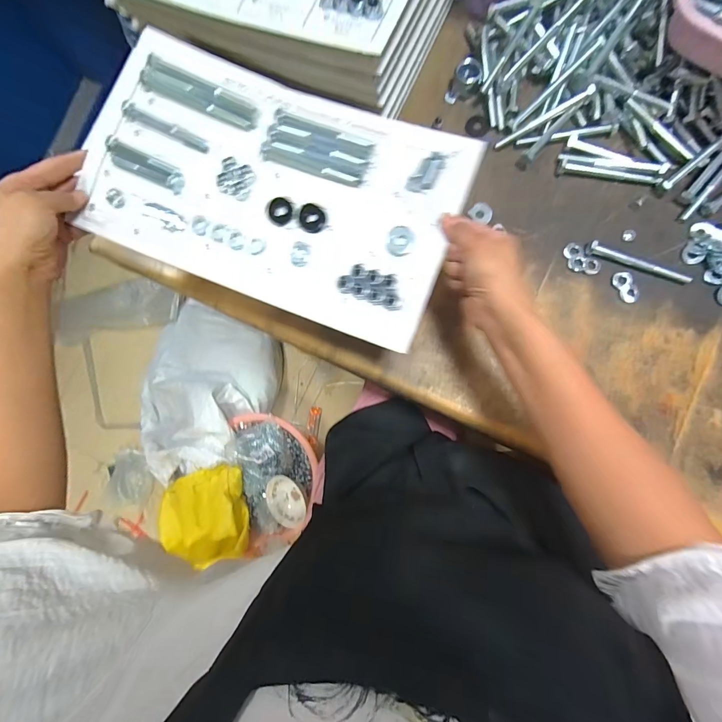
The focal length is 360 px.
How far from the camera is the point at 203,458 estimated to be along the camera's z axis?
40.25 inches

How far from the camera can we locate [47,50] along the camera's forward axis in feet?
3.90

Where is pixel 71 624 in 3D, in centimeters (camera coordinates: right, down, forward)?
(-18.5, 16.8, 22.7)

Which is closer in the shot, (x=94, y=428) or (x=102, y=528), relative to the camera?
(x=102, y=528)

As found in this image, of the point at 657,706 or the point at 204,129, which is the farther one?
the point at 204,129

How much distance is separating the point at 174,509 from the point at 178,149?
1.01 meters

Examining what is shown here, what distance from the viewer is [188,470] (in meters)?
1.07

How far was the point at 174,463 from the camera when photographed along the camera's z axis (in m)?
1.04

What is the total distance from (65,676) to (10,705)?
2.2cm

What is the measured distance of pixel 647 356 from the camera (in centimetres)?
41.2

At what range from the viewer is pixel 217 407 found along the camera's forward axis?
102.1cm

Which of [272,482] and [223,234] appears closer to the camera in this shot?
[223,234]

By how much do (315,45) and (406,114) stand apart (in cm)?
14.0

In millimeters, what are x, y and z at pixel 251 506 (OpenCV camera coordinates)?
(-322, 430, 1050)

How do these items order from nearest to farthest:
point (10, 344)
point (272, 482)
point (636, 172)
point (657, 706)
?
point (657, 706), point (10, 344), point (636, 172), point (272, 482)

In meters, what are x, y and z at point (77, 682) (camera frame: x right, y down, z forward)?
(-0.152, 0.172, 0.190)

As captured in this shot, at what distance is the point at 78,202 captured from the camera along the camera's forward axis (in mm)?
364

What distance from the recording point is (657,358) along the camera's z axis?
1.345 ft

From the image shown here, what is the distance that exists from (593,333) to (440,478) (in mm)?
250

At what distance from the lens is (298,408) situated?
1.18 metres

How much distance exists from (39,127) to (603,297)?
6.089 feet

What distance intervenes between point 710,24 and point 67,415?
5.445ft

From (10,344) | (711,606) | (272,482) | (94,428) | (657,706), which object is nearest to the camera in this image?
(657,706)
